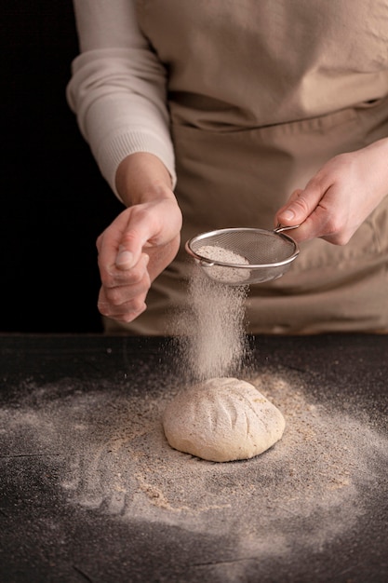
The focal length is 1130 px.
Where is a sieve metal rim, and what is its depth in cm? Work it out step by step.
Position in the image: (240, 265)
Edges: (184, 247), (299, 249)
Apparent size = √((299 − 184)² + (249 − 247)²) = 115 px
True size ≈ 10.5 cm
Distance from the camera = focal length × true size ÷ apparent size = 1130 × 10.5 ÷ 115 = 103.2 cm
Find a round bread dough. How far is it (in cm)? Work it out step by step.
Position in the image: (222, 421)
Edges: (162, 419), (285, 422)
Apparent size = √((285 − 162)² + (422 − 419)²) = 123 px
True size ≈ 11.4 cm
Distance from the camera = focal length × true size ÷ apparent size = 1130 × 11.4 ÷ 123 = 104.7 cm
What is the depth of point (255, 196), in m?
1.231
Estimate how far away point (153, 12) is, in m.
1.201
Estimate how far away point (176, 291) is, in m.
1.288
